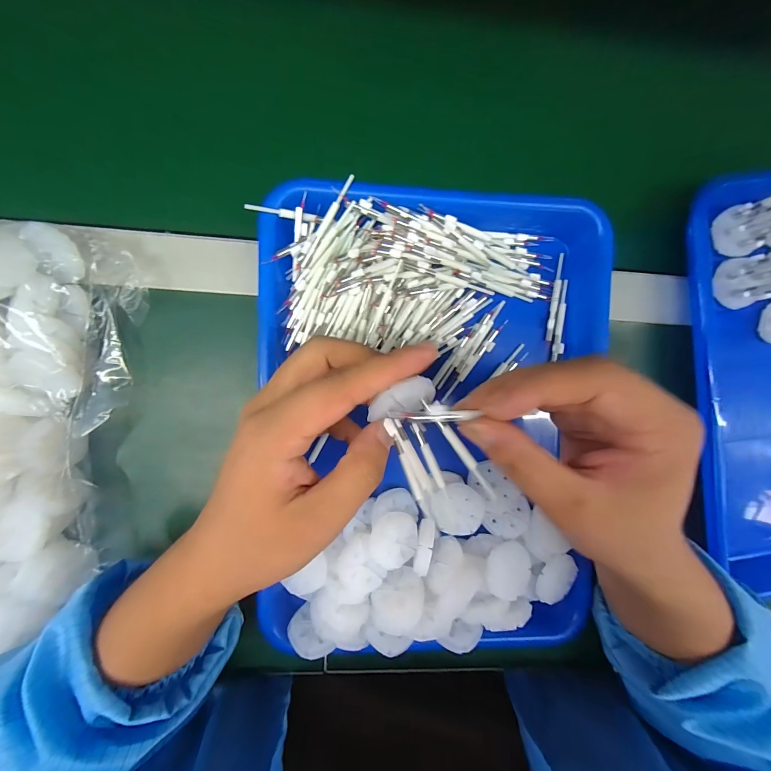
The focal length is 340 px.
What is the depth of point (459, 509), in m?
0.248
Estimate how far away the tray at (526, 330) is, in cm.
24.3
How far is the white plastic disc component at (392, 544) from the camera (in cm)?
24.2
